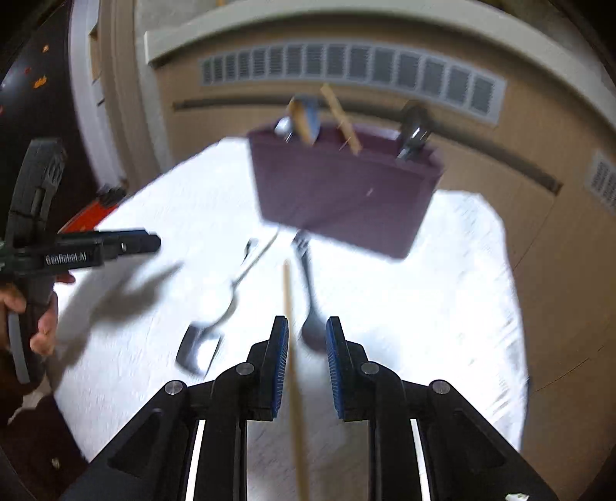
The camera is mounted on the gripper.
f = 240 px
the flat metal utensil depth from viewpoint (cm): 16.5
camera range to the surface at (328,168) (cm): 19.5
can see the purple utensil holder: Yes
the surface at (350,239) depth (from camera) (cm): 24.1
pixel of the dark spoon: (312,308)
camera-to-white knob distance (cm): Not in frame
